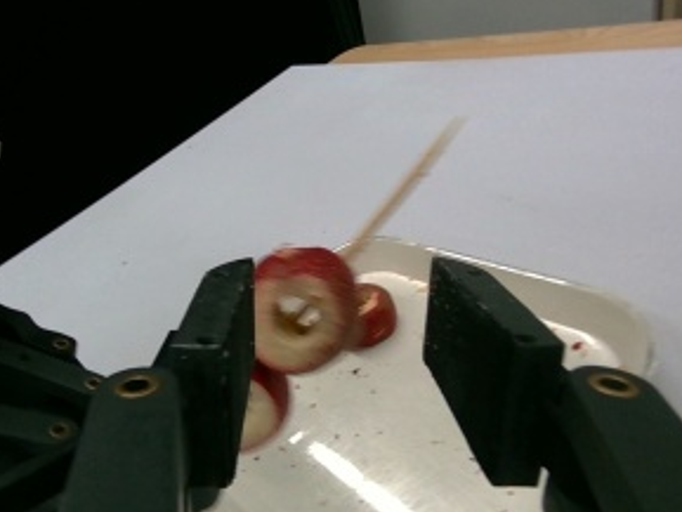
the surface at x=159, y=244 to the surface at x=650, y=178 dist (inches): 12
camera depth of the surface at x=159, y=244 (inches): 15
point-to-point distance the surface at x=572, y=107–the surface at x=178, y=159 (inches): 14
viewer distance to the surface at x=617, y=296 (inches): 8
